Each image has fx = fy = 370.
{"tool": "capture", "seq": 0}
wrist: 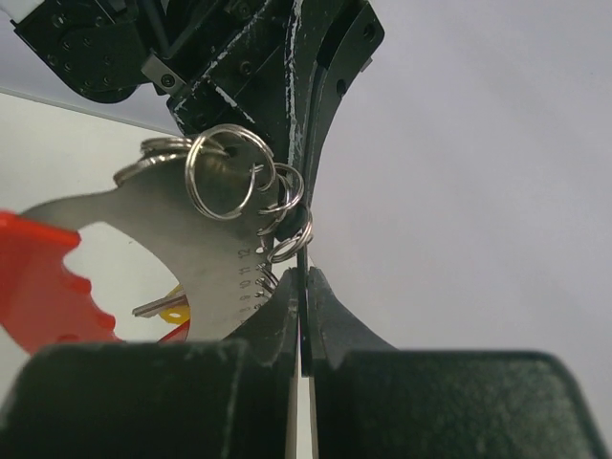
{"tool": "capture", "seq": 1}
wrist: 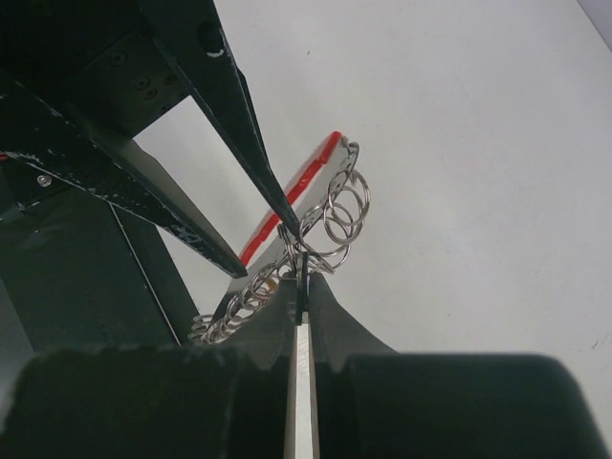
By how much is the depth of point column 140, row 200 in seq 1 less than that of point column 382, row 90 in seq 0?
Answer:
68 cm
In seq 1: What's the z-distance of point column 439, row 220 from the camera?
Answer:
48 cm
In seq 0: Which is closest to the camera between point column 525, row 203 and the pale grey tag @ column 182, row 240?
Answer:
The pale grey tag @ column 182, row 240
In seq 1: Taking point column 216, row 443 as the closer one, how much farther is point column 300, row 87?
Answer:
46 cm
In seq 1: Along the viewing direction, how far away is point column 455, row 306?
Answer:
46 cm
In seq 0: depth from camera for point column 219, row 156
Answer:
13 cm
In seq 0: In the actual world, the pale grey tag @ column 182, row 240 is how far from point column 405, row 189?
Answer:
68 cm
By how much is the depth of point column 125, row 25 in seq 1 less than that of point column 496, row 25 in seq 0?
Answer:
55 cm
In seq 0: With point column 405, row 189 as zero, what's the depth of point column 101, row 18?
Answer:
-55 cm
